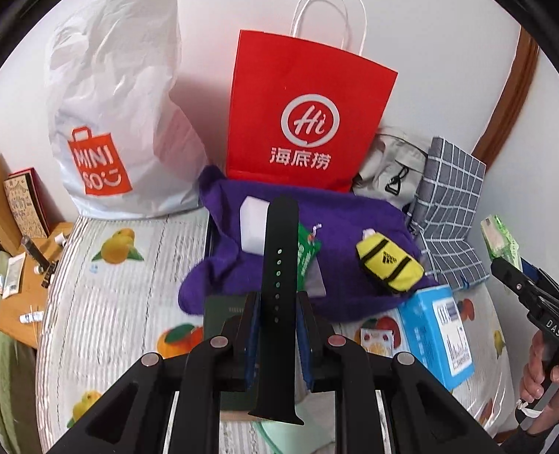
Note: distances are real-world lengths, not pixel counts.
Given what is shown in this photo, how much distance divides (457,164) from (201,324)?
0.518 meters

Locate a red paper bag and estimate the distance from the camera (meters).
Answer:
(309, 110), 0.283 meters

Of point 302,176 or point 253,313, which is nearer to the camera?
point 253,313

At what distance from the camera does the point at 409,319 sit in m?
0.273

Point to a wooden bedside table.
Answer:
(25, 287)

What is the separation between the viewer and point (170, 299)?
0.809ft

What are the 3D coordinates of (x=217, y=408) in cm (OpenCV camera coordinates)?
(-1.7, 5.1, 4.7)

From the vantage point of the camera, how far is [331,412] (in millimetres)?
193

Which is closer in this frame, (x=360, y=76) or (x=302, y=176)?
(x=360, y=76)

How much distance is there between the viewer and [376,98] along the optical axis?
273 mm

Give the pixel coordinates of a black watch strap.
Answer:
(279,250)

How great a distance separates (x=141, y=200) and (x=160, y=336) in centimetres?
17.8

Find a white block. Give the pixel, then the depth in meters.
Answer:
(254, 224), 0.299 meters

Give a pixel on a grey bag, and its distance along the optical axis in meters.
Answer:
[394, 165], 0.390 meters

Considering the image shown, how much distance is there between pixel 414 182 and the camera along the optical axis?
390mm

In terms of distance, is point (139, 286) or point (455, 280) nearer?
point (139, 286)

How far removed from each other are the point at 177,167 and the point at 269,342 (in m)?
0.247

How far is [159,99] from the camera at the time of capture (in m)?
0.182

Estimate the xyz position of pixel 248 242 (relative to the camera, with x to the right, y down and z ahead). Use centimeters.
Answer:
(-3.9, 1.9, 28.6)

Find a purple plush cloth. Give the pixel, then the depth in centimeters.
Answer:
(339, 220), 39.5 centimeters

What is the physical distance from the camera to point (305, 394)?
20.5 cm

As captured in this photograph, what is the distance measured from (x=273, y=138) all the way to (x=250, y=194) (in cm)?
9.9

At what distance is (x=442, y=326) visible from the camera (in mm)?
230
